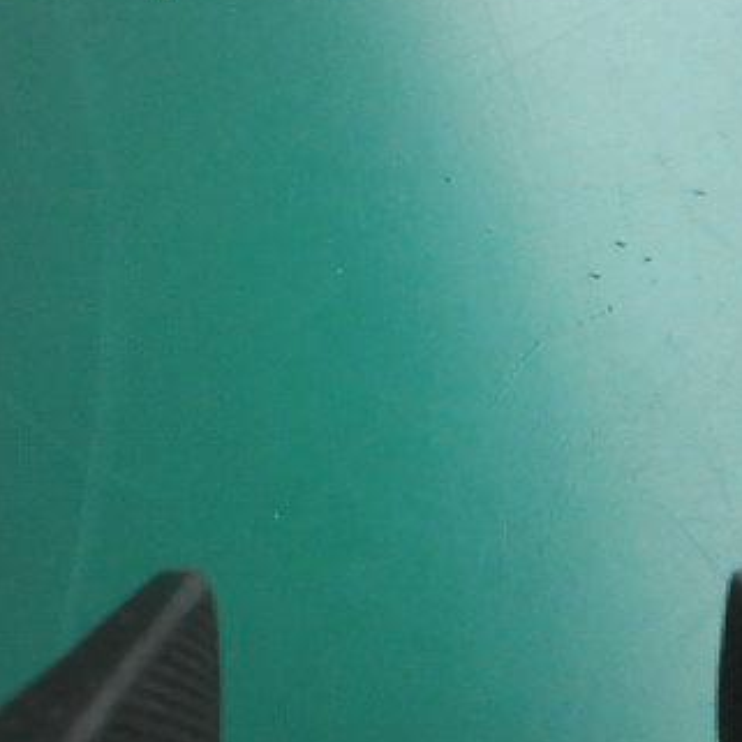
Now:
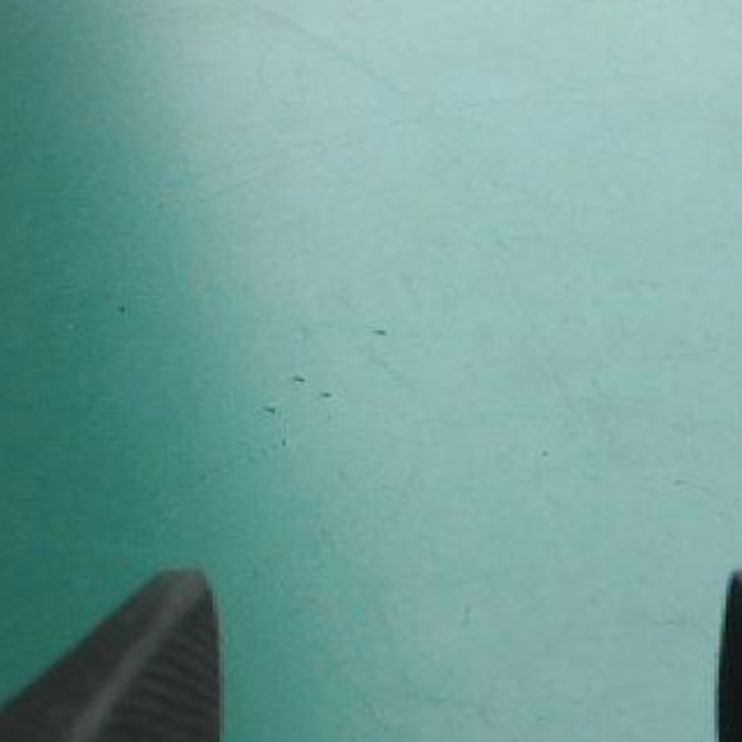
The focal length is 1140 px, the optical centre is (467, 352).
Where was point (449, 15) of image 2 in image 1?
out of view
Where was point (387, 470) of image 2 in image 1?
[714, 334]
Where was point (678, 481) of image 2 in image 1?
out of view
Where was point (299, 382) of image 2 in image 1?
[621, 247]
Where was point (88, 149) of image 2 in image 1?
[400, 16]
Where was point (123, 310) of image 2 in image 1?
[448, 180]
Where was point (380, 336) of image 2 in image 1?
[699, 196]
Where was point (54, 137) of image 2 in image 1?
[367, 6]
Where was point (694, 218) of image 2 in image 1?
out of view
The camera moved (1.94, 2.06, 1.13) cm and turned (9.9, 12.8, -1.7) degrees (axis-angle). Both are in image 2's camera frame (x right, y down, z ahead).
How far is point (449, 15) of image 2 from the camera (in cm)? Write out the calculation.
Match in image 1: out of view, so can't triangulate
Depth ~ 46.8 cm
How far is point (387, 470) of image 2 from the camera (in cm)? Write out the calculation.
Match in image 1: (714, 334)
Lens distortion: small
Corrected for the turn = (714, 334) rotated by (-9.9, -12.8, 1.7) degrees = (454, 535)
Parallax in x = 454 - 387 = 67 px
Pixels from centre = 454 - 467 = -13 px
Depth = (focal length * move right - pixels from centre * move ahead) / parallax = (1140 * 1.94 - (-13) * 1.13) / 67 = (2211.6 - (-14.69)) / 67 = 2226.29 / 67 = 33.2 cm
